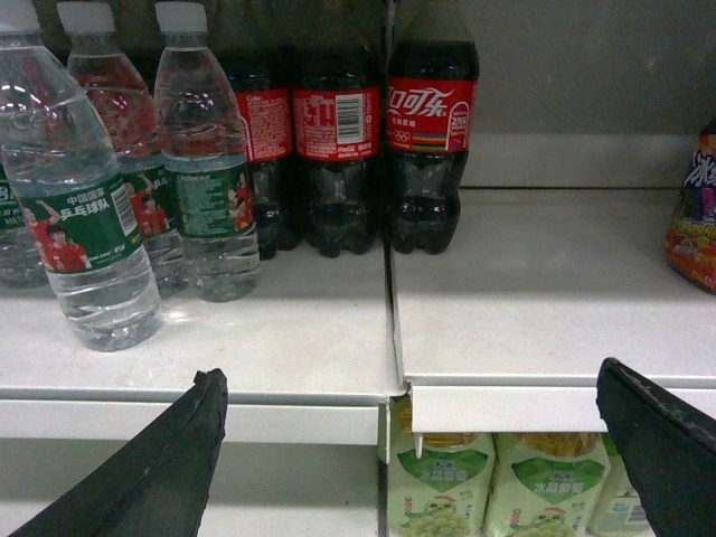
> Please identify which of the point at (73,36) and the point at (493,435) is nearest the camera.
The point at (73,36)
> what depth is the point at (292,412) at
29.9 cm
> For the point at (489,424) and the point at (355,97), whose distance to the camera is larger?
The point at (355,97)
> Between the point at (401,208) and the point at (341,511), which is nearer the lens?
The point at (401,208)
